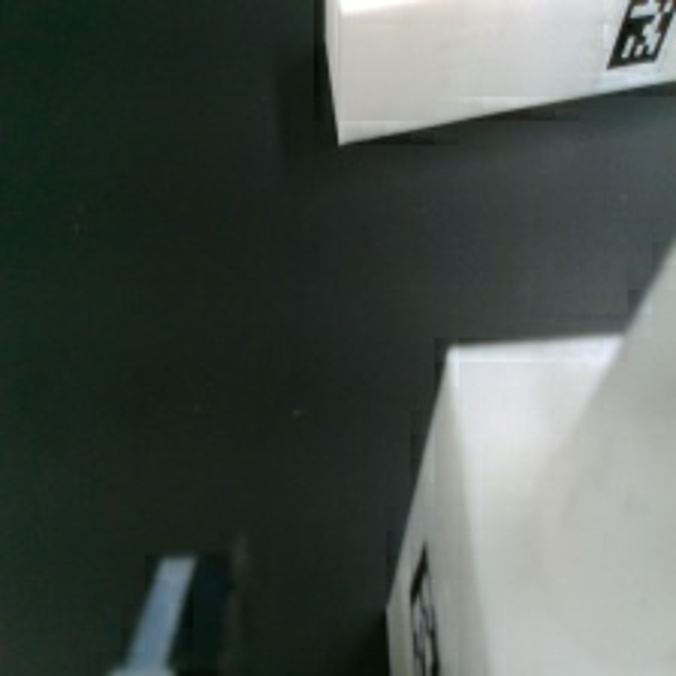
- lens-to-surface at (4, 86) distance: 168 millimetres
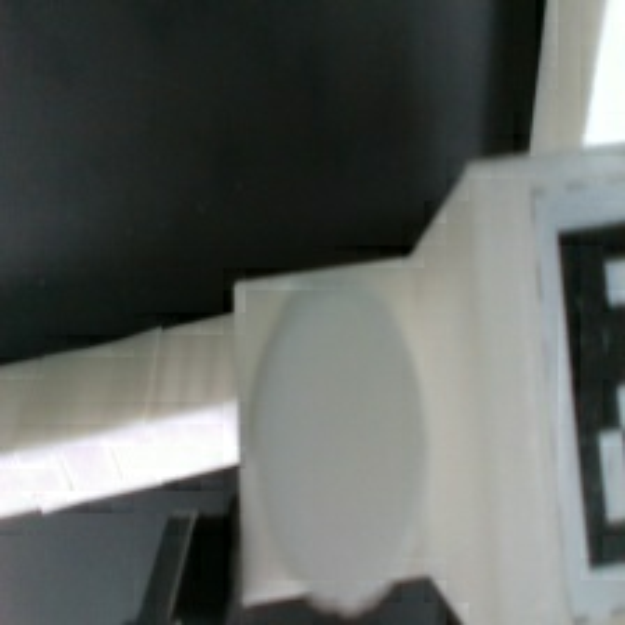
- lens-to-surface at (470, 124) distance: 165 millimetres
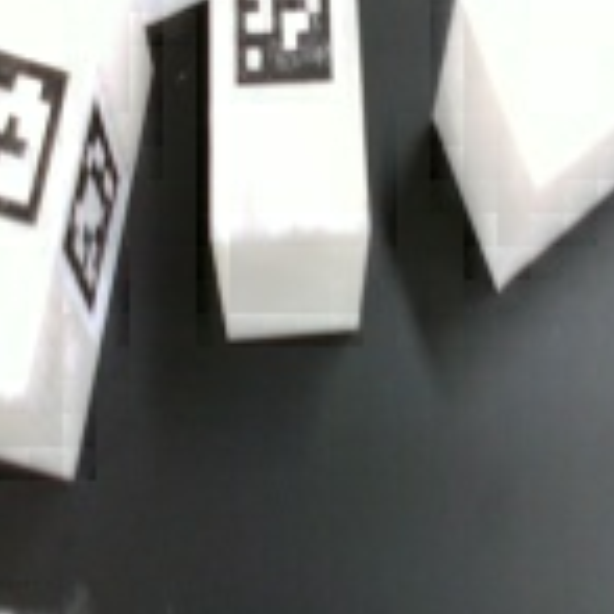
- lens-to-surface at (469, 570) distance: 143 millimetres
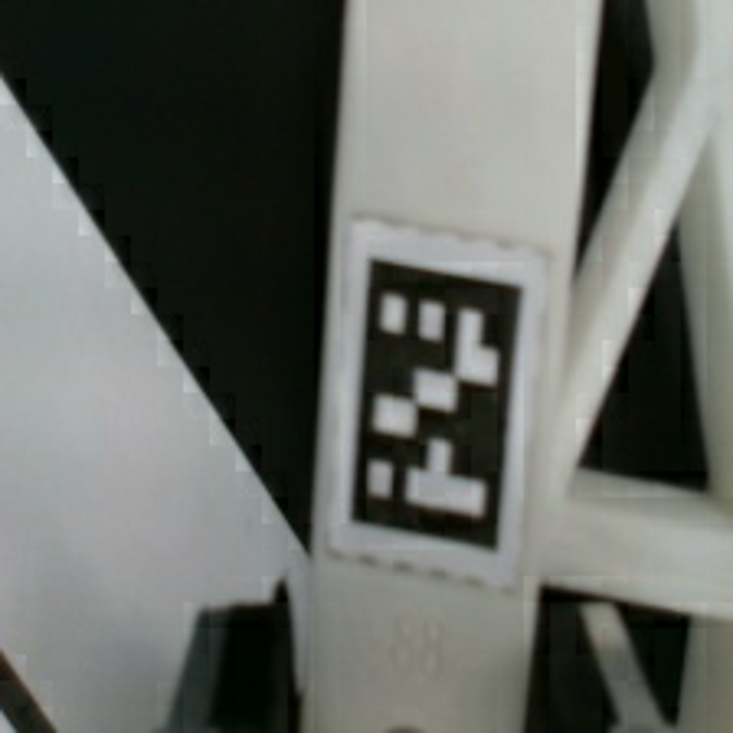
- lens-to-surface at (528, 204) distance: 62 millimetres
